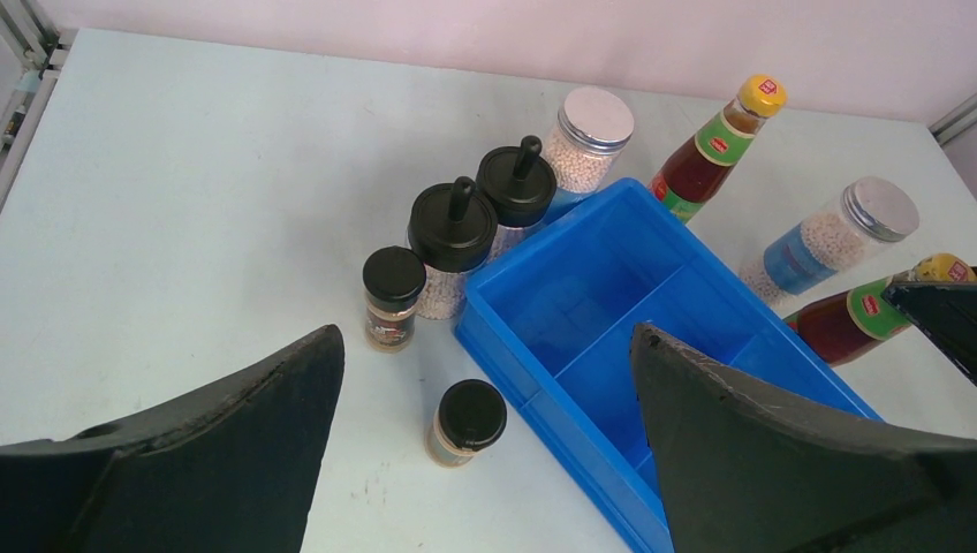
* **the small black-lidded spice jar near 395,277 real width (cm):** 3
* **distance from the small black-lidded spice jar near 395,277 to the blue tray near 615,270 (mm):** 244
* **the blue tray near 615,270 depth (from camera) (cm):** 48
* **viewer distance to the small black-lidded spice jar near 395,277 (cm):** 32
